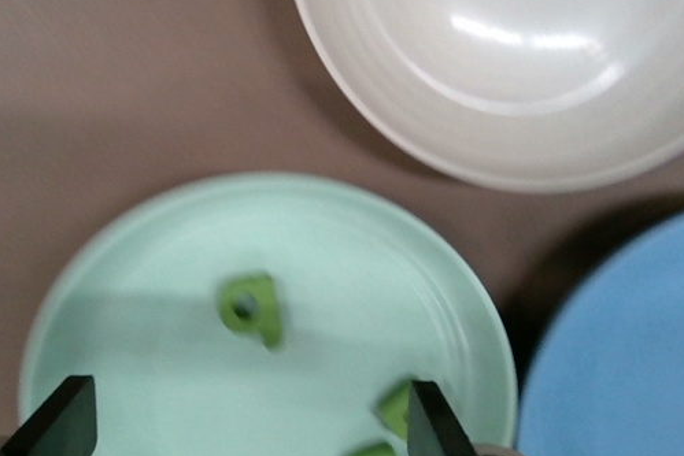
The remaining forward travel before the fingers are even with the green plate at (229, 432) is 7 centimetres.
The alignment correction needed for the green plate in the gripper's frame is 2 centimetres to the left and 5 centimetres down.
